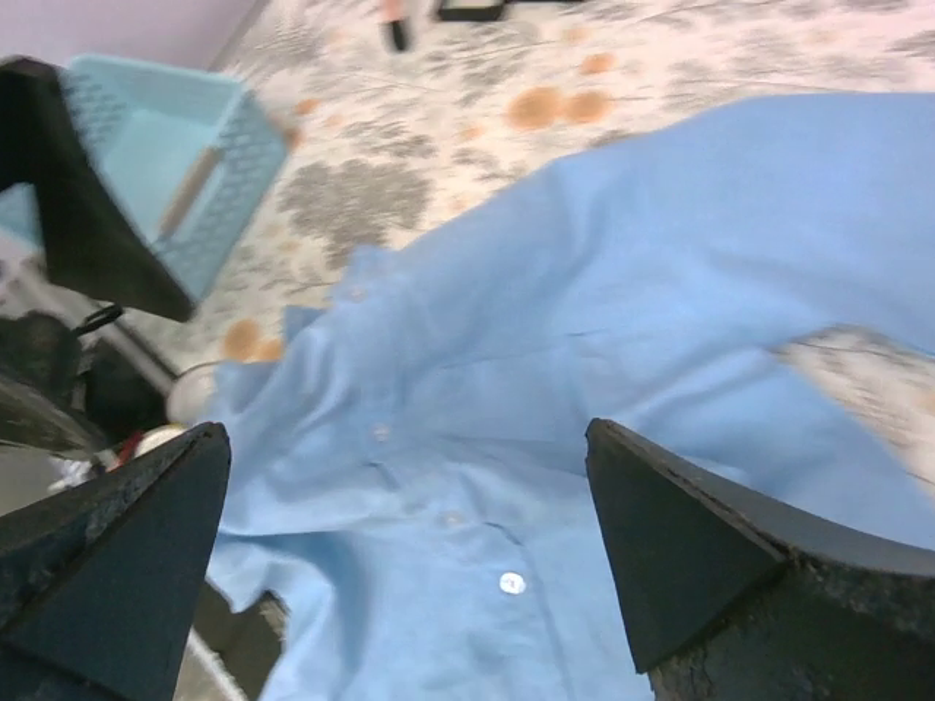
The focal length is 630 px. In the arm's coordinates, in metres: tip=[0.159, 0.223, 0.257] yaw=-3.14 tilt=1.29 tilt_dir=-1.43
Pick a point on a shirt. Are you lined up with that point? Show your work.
Shirt: pixel (810, 212)
Where the gripper would land, going straight down: (602, 535)
Offset right in the picture ≈ 0.138 m
Offset up in the picture ≈ 0.176 m
Picture right, in the arm's axes = (cos(yaw), sin(yaw)) = (cos(-3.14), sin(-3.14)) = (-1.000, -0.002)
Picture up, in the arm's axes = (-sin(yaw), cos(yaw)) = (0.002, -1.000)
Move = offset right * picture right + offset up * picture up = 0.138 * (-1.000, -0.002) + 0.176 * (0.002, -1.000) = (-0.138, -0.176) m
Target = tip + move = (0.159, 0.223) + (-0.138, -0.176) = (0.021, 0.047) m
Distance to move = sqrt((-0.138)^2 + (-0.176)^2) = 0.224 m
Lined up (within 0.02 m)? 0.224 >= 0.02, so no
